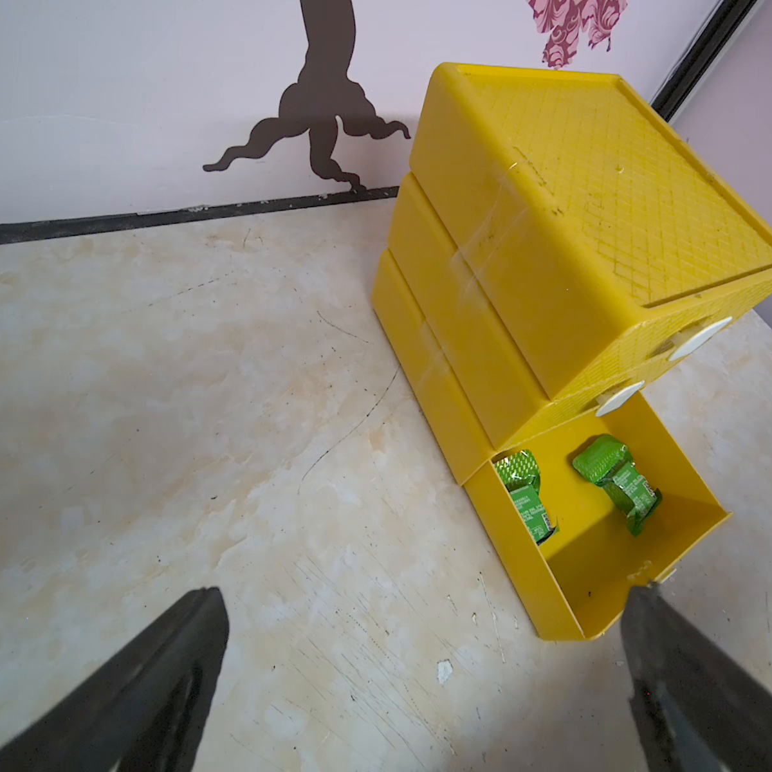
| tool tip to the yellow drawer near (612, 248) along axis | 168 mm |
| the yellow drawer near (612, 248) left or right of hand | right |
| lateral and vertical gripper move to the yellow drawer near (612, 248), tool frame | 104 mm to the right and 39 mm up |
